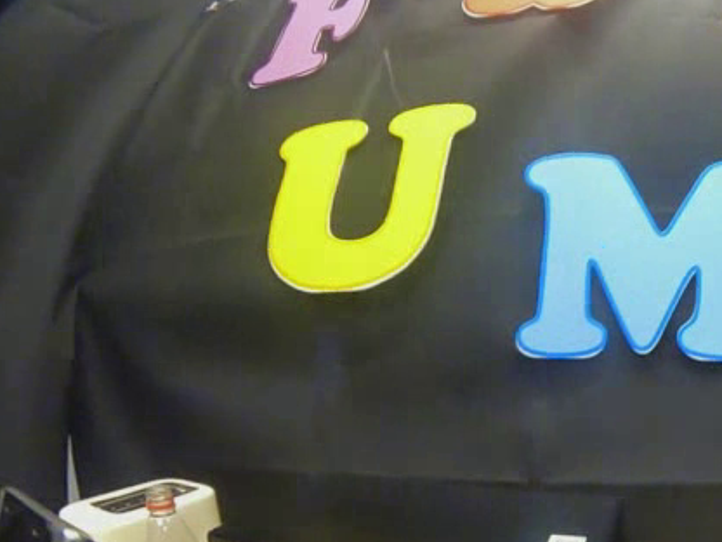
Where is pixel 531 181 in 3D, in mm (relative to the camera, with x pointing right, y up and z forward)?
(213, 136, 710)

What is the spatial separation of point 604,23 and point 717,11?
6.87 inches

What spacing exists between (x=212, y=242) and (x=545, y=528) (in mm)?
753

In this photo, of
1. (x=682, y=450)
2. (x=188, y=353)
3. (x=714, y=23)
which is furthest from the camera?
(x=188, y=353)

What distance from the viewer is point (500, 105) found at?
2.529 feet

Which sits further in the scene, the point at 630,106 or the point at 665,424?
the point at 630,106

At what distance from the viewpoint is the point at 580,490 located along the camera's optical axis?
579 millimetres

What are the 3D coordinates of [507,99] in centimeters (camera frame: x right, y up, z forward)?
(18.0, 28.3, 76.8)

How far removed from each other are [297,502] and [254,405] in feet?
1.09

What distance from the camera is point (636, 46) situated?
70.6cm

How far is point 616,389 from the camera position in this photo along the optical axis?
0.59 m

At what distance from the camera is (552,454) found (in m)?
0.61

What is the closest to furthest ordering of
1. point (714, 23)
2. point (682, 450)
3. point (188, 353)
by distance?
point (682, 450) → point (714, 23) → point (188, 353)

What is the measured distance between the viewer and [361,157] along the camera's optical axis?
0.86 m

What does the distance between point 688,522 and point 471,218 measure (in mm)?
524

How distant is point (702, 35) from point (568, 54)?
0.651ft

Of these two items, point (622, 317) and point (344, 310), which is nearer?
point (622, 317)

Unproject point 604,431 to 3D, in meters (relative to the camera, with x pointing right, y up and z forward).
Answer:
(0.283, -0.215, 0.582)

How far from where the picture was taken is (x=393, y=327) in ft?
2.48

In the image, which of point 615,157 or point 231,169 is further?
point 231,169

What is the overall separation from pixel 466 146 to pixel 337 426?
1.534 feet

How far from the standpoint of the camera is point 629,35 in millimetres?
717

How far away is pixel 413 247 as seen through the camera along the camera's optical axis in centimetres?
76.8
